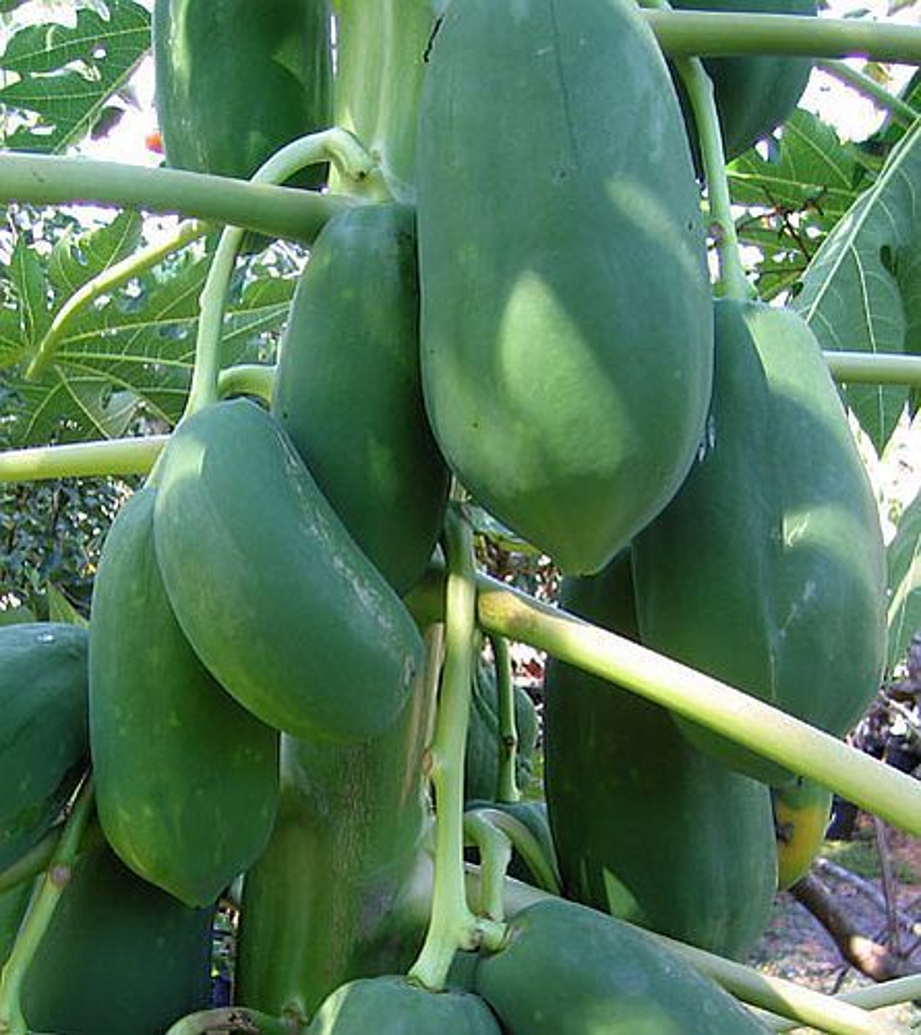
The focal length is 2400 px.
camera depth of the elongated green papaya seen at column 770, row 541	49.8in
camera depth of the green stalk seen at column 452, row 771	50.1in
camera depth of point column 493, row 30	48.5in
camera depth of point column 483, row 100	47.8in
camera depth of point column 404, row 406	49.5in
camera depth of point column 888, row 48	56.6in
